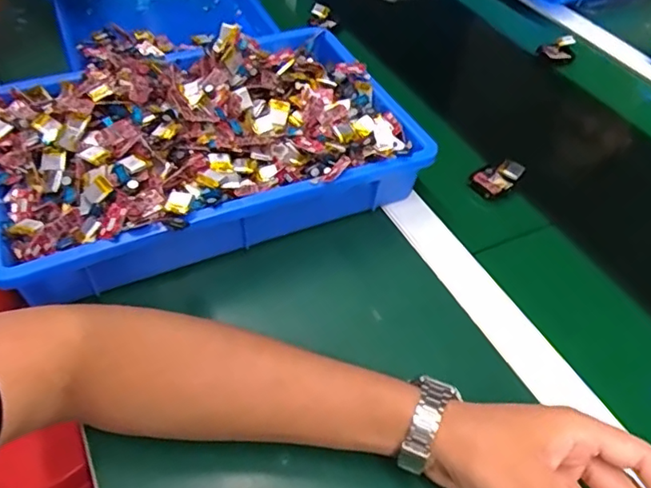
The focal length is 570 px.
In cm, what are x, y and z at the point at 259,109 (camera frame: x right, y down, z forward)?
(-6.3, -12.7, 54.0)

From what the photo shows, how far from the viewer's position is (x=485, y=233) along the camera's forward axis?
52.0cm

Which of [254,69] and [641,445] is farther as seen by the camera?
[254,69]

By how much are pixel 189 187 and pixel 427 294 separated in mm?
204

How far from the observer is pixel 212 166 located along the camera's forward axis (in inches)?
18.42

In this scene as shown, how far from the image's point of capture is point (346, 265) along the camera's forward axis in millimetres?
479

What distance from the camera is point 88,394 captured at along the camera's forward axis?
1.108 feet

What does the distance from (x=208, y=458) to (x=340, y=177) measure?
0.232m

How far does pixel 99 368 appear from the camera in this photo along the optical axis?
0.334m

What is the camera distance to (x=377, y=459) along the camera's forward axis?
1.207ft

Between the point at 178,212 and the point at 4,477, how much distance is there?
436 mm

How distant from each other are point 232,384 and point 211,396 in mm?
15

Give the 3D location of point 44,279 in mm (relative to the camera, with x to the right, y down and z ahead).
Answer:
(-201, 25, 404)

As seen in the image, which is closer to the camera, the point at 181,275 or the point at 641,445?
the point at 641,445

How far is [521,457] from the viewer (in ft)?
1.019

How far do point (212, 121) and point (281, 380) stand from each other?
0.833 feet

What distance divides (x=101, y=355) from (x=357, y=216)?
264 millimetres

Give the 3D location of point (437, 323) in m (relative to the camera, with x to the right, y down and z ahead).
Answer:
(0.086, 0.061, 0.438)

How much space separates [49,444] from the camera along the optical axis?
2.112 ft

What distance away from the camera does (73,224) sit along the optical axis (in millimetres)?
432

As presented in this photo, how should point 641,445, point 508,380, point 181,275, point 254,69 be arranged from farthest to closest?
point 254,69
point 181,275
point 508,380
point 641,445

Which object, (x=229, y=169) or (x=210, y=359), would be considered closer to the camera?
(x=210, y=359)

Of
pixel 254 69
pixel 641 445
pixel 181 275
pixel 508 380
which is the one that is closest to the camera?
pixel 641 445
